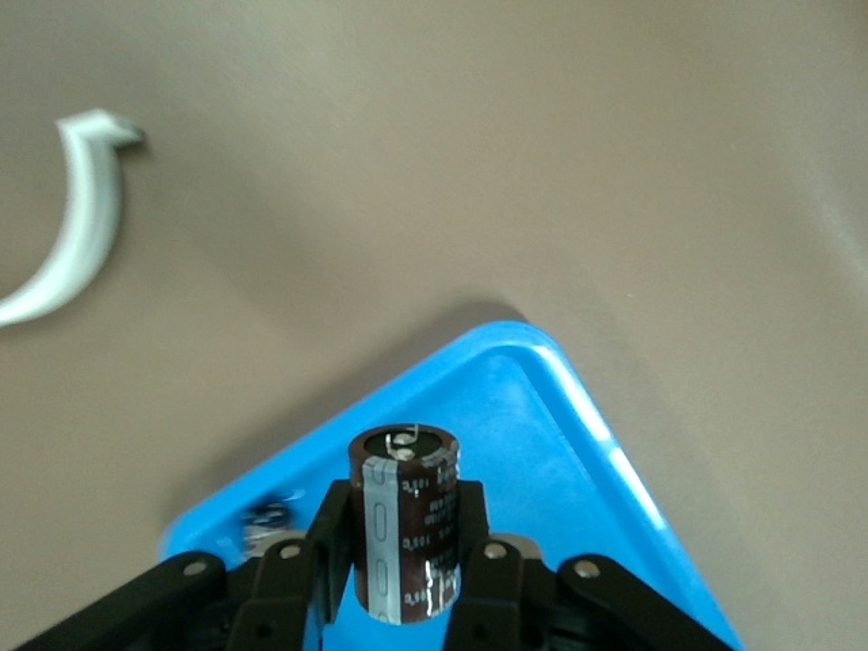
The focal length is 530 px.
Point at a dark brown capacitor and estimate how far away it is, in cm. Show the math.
Location: (403, 522)
Edges: (402, 425), (412, 623)
Apparent size = √((412 − 402)² + (623 − 425)²) = 198 px
Actual size ≈ 5.0 cm
Depth = focal length × actual size / apparent size = 530 × 5.0 / 198 = 13.4 cm
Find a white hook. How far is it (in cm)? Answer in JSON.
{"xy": [73, 219], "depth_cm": 26.9}
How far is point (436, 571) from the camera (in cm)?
13.4
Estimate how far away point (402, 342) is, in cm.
31.4
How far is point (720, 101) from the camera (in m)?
0.300
